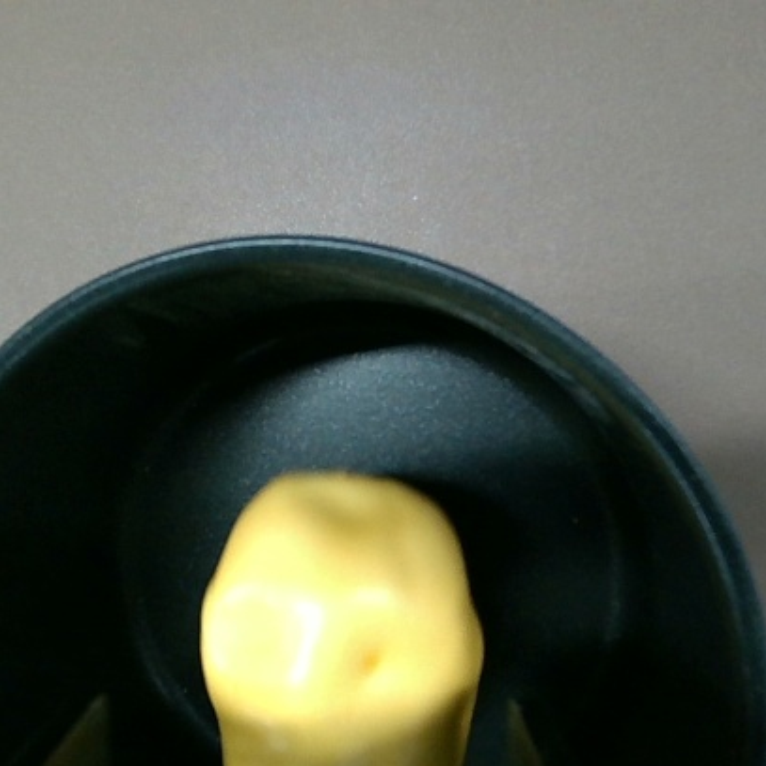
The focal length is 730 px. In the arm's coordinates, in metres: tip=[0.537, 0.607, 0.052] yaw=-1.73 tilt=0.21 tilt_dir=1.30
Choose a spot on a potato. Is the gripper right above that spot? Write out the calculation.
Potato: pixel (341, 657)
Where the gripper would land: (314, 719)
Error right in the picture ≈ 0.010 m
Error up in the picture ≈ 0.023 m
Picture right, in the arm's axes = (cos(yaw), sin(yaw)) = (cos(-1.73), sin(-1.73)) = (-0.159, -0.987)
Picture up, in the arm's axes = (-sin(yaw), cos(yaw)) = (0.987, -0.159)
Move = error right × picture right + error up × picture up = 0.010 × (-0.159, -0.987) + 0.023 × (0.987, -0.159) = (0.021, -0.014) m
New position = tip + move = (0.537, 0.607) + (0.021, -0.014) = (0.558, 0.593) m
Distance to move = √(0.021² + (-0.014)²) = 0.025 m
Lined up (within 0.02 m)? 0.025 ≥ 0.02, so no
